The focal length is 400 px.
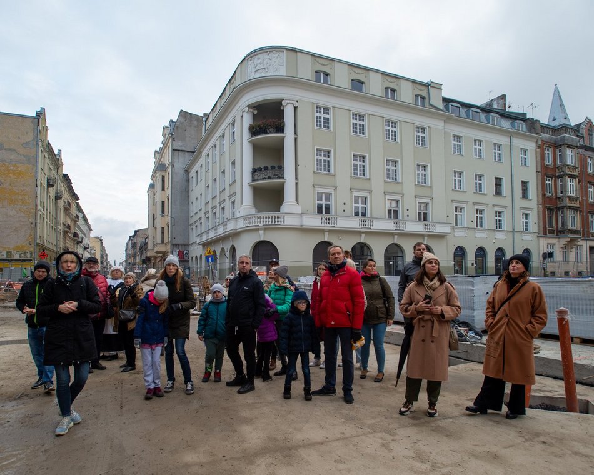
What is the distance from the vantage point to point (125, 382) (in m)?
6.47

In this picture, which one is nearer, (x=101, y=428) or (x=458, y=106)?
(x=101, y=428)

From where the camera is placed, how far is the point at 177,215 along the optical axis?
48438 mm

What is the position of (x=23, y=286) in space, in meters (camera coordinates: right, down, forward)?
(-4.17, 0.75, 6.12)

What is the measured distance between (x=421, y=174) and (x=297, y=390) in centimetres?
2973

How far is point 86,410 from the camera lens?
5.15m

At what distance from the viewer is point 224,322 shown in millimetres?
6473

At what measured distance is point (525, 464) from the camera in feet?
11.9

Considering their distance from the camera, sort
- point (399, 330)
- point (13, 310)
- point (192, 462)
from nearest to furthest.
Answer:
point (192, 462) → point (399, 330) → point (13, 310)

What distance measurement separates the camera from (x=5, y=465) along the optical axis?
3.71 meters

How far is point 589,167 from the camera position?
1757 inches

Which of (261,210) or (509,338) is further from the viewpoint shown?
(261,210)

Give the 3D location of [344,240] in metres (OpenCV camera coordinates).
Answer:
(3.42, 0.20, 29.06)

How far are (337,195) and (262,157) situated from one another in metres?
6.47

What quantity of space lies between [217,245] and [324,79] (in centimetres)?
1603

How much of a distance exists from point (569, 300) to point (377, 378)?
17.2 feet

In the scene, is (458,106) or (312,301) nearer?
(312,301)

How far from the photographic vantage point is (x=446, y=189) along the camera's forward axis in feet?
113

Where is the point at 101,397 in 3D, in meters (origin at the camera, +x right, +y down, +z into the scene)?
(-2.77, 2.27, 5.68)

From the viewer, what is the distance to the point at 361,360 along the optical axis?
679cm

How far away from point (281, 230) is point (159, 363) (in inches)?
843

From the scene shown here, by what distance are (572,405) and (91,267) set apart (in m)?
7.60

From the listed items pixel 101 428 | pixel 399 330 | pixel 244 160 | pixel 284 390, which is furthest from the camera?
pixel 244 160
